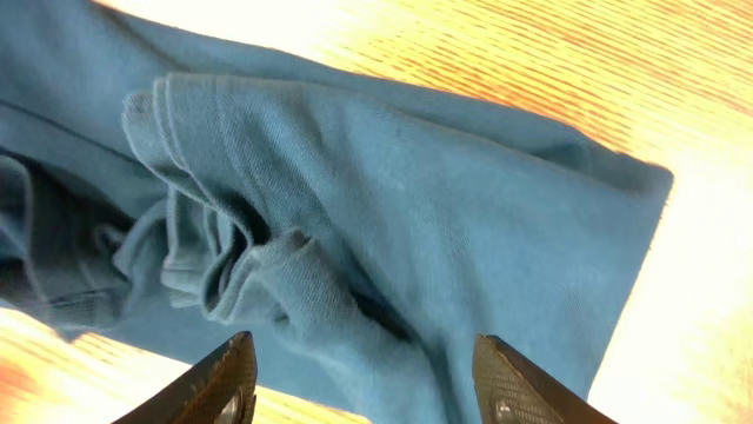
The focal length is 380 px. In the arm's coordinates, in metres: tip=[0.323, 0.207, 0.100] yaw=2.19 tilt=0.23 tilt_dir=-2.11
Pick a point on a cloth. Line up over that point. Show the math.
Cloth: at (370, 218)
Where the gripper would land: (389, 252)
Error right in the image ~ -0.008 m
Error up in the image ~ 0.016 m
Image right, in the arm's axes = (cos(yaw), sin(yaw)) = (cos(2.19), sin(2.19)) = (-0.580, 0.814)
Image up, in the arm's axes = (-sin(yaw), cos(yaw)) = (-0.814, -0.580)
Move = error right * image right + error up * image up = -0.008 * (-0.580, 0.814) + 0.016 * (-0.814, -0.580) = (-0.008, -0.016) m
Target = tip + move = (0.323, 0.207) + (-0.008, -0.016) = (0.315, 0.191) m
Distance to move = sqrt((-0.008)**2 + (-0.016)**2) = 0.018 m
Lined up before the move (within 0.02 m)? 0.018 < 0.02, so yes
